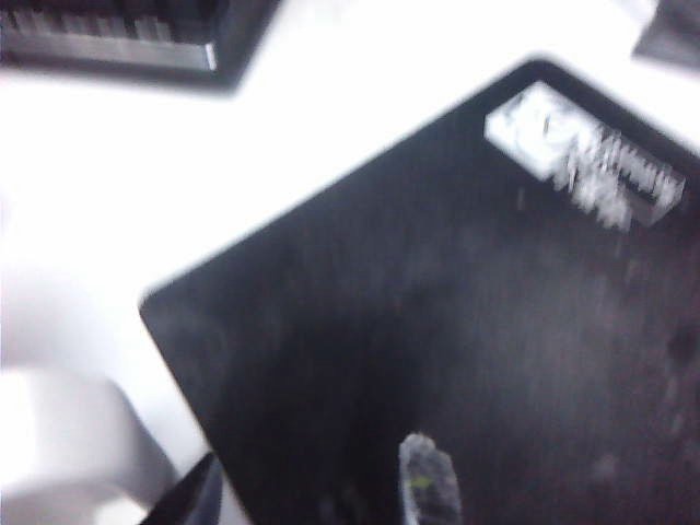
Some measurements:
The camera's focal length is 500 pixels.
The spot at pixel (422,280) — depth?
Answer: 178mm
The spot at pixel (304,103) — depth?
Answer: 230mm
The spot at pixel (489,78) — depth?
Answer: 230mm
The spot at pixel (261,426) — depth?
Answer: 156mm
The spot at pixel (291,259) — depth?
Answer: 186mm
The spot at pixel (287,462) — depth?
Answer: 150mm
